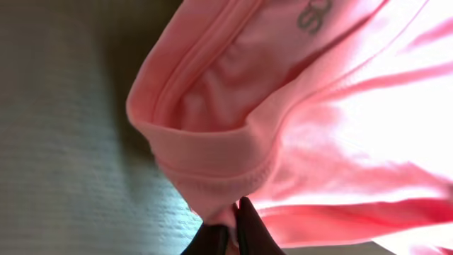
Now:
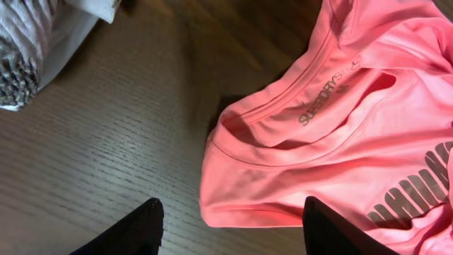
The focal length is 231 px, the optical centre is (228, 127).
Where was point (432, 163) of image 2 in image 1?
out of view
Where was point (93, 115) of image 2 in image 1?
out of view
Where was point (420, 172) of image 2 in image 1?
out of view
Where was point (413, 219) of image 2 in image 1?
out of view
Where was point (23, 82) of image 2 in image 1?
out of view
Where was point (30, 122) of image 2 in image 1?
out of view
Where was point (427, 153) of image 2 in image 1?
out of view
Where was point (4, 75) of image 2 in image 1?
out of view
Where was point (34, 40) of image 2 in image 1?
out of view
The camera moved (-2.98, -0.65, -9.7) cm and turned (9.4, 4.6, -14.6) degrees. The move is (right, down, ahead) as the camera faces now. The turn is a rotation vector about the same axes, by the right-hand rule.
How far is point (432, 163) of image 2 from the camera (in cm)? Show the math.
Same point in image 1: out of view, so can't triangulate
Depth by eye ≈ 23.1 cm
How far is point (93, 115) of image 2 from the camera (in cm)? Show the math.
Same point in image 1: out of view, so can't triangulate
Depth by eye ≈ 16.7 cm
